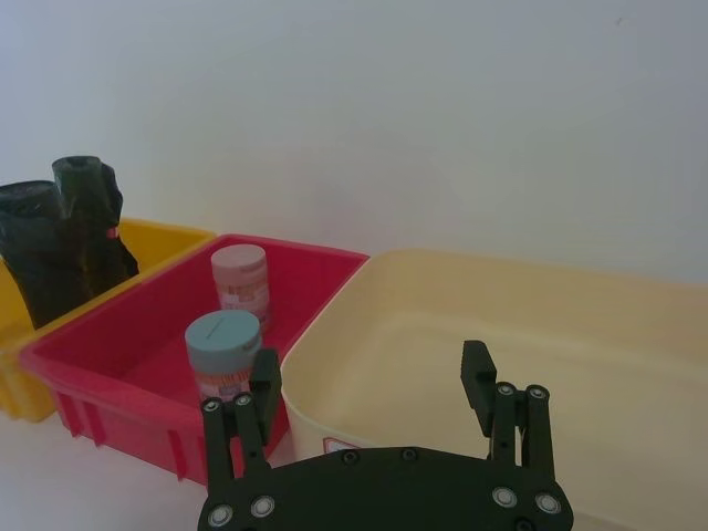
The distance between the lens and point (436, 392) is 362 mm.
The distance between the lens and point (23, 166) is 699 mm.
The distance between the lens and point (444, 374) is 380 mm.
The distance between the lens and point (156, 389) is 358 mm.
The distance between the lens and point (674, 242) is 400 mm.
The distance between the lens and point (106, 271) is 439 mm.
